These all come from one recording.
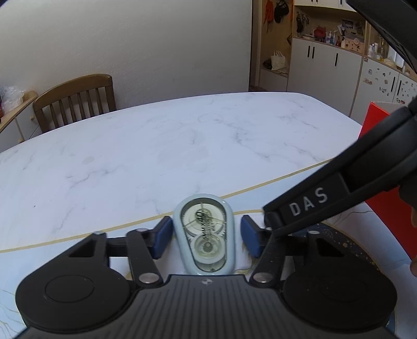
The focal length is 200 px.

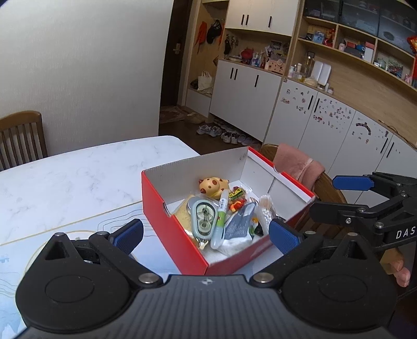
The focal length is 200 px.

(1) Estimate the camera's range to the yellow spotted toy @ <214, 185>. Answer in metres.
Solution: 0.419
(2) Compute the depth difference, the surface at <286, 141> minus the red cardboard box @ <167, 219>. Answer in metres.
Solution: 1.639
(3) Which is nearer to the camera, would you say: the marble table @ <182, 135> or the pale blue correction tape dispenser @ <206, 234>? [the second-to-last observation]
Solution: pale blue correction tape dispenser
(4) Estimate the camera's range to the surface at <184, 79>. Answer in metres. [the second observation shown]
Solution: 2.917
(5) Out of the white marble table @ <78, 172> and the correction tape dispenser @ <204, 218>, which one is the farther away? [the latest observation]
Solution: white marble table
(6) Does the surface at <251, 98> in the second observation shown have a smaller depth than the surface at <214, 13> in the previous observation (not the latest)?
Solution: No.
